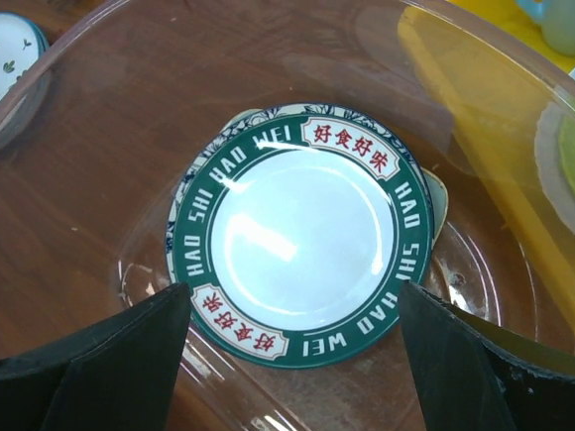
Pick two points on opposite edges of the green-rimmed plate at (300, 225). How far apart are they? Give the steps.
Physical size ≈ 20.8 cm
Edge pixels: (229, 351), (368, 118)
Size in pixels = √((368 - 229)² + (351 - 118)²) = 271 px
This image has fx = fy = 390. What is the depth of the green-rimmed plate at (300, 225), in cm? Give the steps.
Depth = focal length · physical size / size in pixels = 390 · 20.8 / 271 = 29.9 cm
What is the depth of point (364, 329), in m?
0.269
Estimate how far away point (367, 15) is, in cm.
39.3
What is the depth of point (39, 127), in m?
0.481
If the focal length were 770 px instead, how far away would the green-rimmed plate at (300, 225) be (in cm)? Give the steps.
Depth = focal length · physical size / size in pixels = 770 · 20.8 / 271 = 59.1 cm
